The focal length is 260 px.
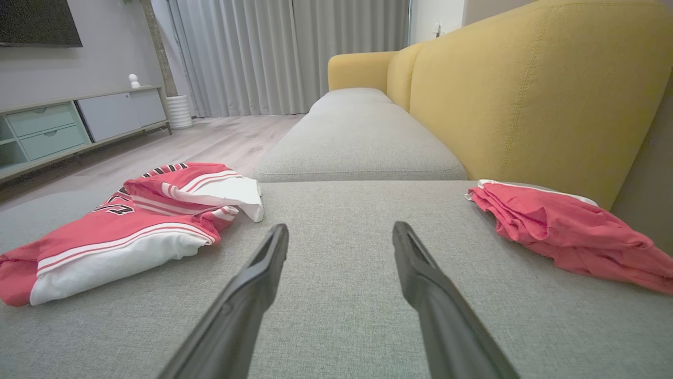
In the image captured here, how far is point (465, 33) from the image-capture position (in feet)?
2.59

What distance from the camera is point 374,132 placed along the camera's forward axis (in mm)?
812

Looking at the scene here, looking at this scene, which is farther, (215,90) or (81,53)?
(215,90)

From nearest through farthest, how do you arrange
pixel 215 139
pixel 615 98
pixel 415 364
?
pixel 415 364 < pixel 615 98 < pixel 215 139

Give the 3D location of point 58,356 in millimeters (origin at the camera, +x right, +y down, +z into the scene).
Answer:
(-215, 113, 186)

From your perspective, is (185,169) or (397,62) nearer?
(185,169)

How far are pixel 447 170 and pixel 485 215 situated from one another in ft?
1.04

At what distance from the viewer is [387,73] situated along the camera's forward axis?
8.364 feet

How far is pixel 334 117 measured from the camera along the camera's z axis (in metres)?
1.09

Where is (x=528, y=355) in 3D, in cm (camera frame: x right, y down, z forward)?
(13.5, 10.2, 17.6)

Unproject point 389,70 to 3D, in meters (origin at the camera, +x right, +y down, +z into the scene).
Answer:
(0.490, -1.306, 2.397)

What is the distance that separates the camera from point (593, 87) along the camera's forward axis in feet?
1.51

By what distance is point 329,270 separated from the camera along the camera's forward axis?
248mm

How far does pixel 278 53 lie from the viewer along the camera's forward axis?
335.8cm

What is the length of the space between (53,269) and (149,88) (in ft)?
9.97

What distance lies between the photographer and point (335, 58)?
265.6 centimetres

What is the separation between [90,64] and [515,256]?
10.975ft

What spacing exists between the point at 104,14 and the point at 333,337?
11.786 ft

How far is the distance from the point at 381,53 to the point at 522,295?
288.5cm

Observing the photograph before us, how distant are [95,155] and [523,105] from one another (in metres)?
3.13

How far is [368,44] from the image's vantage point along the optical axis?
128.56 inches

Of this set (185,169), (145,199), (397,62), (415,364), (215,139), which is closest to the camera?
(415,364)

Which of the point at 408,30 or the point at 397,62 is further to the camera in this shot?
the point at 408,30
